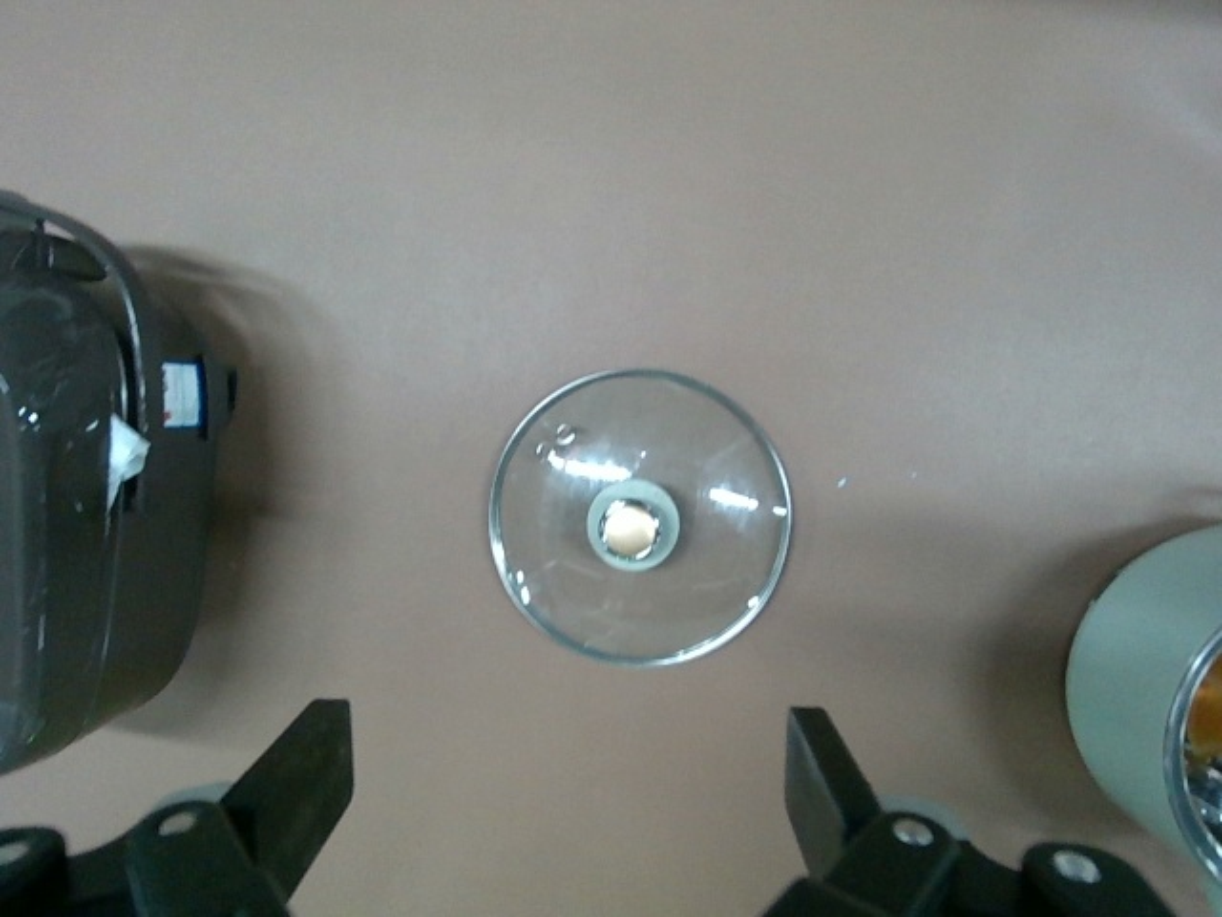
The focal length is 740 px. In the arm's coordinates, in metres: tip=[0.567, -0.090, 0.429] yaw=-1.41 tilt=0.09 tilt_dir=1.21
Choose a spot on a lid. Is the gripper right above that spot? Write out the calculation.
Lid: pixel (640, 516)
Spot straight below the gripper: (646, 530)
Gap right in the image ≈ -0.004 m
Gap up in the image ≈ 0.010 m
Image right, in the arm's axes = (cos(yaw), sin(yaw)) = (cos(-1.41), sin(-1.41)) = (0.160, -0.987)
Image up, in the arm's axes = (-sin(yaw), cos(yaw)) = (0.987, 0.160)
Move = gap right × image right + gap up × image up = -0.004 × (0.160, -0.987) + 0.010 × (0.987, 0.160) = (0.009, 0.006) m
Goal = tip + move = (0.567, -0.090) + (0.009, 0.006) = (0.576, -0.084) m
Length of the move = √(0.009² + 0.006²) = 0.011 m
Lined up (within 0.02 m)? 0.011 < 0.02, so yes
